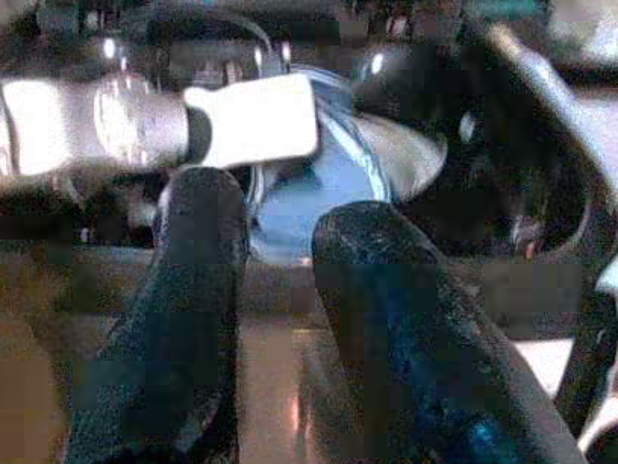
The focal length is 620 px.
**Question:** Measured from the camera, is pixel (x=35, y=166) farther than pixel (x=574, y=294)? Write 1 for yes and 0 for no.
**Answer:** 0

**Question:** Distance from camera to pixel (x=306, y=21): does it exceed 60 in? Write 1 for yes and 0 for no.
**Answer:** 0

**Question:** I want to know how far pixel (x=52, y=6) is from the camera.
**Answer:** ~26.3 in

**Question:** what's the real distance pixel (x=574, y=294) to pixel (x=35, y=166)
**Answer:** ~12.3 in

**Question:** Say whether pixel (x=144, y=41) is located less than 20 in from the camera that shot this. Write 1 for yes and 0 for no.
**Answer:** 0

